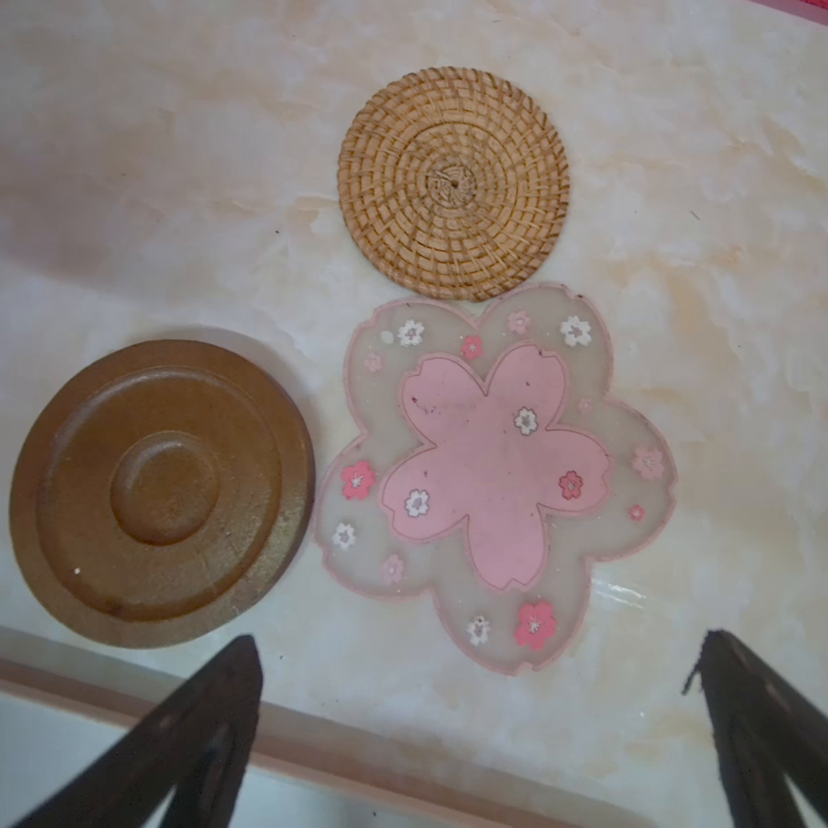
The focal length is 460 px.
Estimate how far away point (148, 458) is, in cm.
18.6
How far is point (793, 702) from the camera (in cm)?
7.6
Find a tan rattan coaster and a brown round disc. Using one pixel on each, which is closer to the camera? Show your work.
Tan rattan coaster: at (453, 176), depth ≈ 21.9 cm
Brown round disc: at (163, 472), depth ≈ 18.6 cm
Comparison: 18.6 < 21.9
Answer: brown round disc
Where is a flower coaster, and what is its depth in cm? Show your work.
Position in the image: (504, 478)
Edges: (344, 373), (644, 544)
Size in the image = √((644 − 344)² + (544 − 373)²) = 345 px
Real size ≈ 14.7 cm
Distance = focal length × real size ÷ size in the image = 460 × 14.7 ÷ 345 = 19.6 cm
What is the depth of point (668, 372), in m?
0.214
